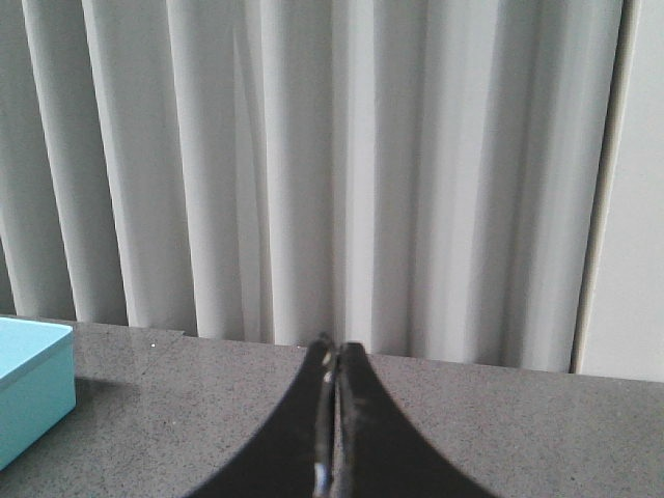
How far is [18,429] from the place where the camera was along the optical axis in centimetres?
52.6

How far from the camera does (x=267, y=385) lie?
661 millimetres

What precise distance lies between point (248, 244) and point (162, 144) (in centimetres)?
18.9

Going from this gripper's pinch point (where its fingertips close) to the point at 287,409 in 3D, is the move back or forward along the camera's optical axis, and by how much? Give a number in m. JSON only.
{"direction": "back", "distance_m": 0.033}

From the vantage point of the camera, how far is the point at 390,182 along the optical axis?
667 millimetres

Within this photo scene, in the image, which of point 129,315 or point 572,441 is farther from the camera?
point 129,315

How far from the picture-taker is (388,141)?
64.8 cm

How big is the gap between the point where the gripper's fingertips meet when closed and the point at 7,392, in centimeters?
52.0

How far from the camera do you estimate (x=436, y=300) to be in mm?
723

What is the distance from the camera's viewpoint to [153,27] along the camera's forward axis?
686mm

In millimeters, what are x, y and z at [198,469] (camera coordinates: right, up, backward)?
(-140, -236, -523)

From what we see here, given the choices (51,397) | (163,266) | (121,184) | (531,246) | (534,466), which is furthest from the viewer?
(163,266)

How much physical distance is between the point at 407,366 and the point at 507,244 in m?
0.215

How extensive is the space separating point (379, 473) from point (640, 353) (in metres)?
0.712

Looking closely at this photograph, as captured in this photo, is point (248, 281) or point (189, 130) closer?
point (189, 130)

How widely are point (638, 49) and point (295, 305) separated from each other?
1.729ft

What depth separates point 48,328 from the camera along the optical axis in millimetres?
598

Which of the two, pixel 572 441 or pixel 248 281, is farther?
pixel 248 281

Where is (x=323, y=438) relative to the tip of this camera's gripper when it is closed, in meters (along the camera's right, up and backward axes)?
(-0.003, 0.001, 0.040)

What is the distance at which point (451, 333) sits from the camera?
72.0 cm

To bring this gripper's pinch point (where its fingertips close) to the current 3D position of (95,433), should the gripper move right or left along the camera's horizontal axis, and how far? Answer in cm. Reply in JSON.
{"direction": "left", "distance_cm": 27.1}

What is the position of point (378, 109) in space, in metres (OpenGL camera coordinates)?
(0.052, 0.159, -0.630)

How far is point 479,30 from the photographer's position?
0.590 meters

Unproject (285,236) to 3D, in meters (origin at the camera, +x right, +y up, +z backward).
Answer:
(-0.070, 0.003, -0.706)

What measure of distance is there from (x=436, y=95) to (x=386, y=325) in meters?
0.323

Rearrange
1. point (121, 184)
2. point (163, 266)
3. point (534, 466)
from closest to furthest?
point (534, 466)
point (121, 184)
point (163, 266)

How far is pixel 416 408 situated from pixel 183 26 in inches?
21.75
